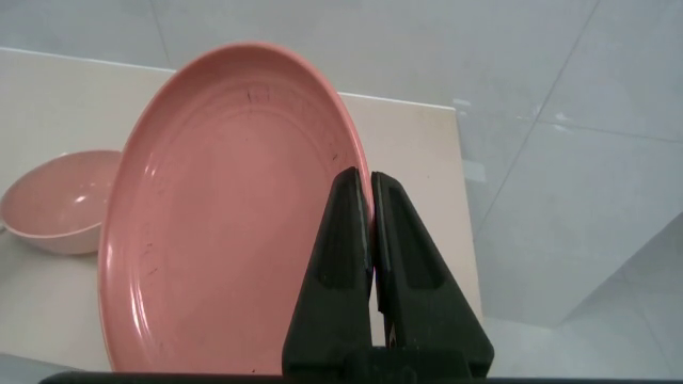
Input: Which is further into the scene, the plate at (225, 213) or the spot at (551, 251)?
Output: The spot at (551, 251).
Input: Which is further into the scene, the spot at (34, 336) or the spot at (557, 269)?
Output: The spot at (557, 269).
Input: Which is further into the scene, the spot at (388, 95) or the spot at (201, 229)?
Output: The spot at (388, 95).
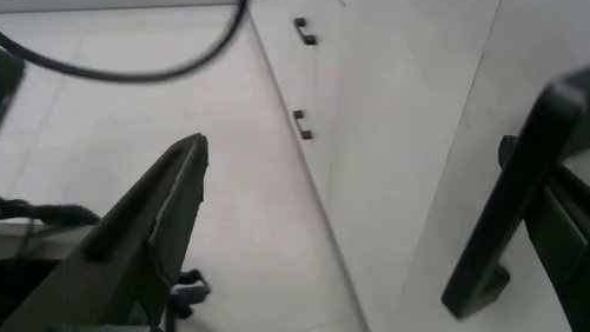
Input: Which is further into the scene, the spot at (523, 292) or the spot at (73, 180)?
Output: The spot at (73, 180).
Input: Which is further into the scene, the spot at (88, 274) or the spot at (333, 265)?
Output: The spot at (333, 265).
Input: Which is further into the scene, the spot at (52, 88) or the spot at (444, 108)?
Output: The spot at (52, 88).
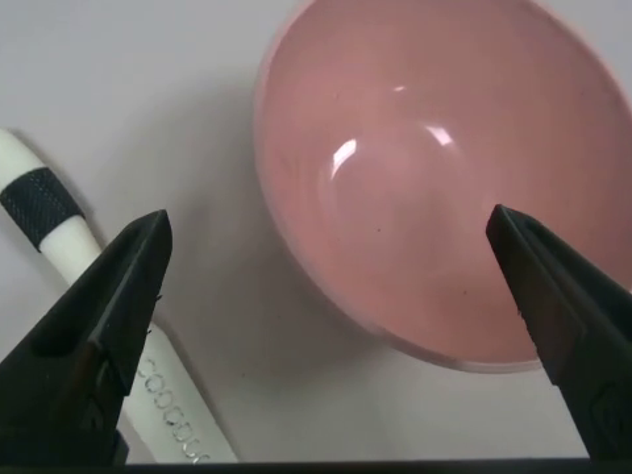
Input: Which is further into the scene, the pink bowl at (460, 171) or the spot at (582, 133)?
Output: The pink bowl at (460, 171).
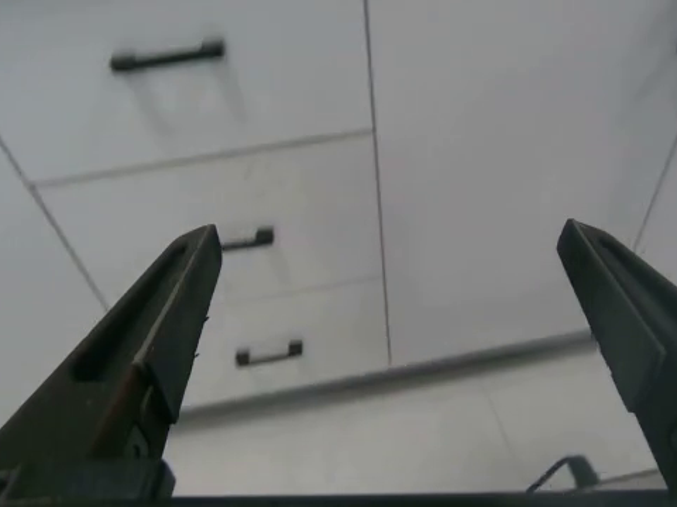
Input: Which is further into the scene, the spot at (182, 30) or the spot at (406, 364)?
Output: The spot at (406, 364).
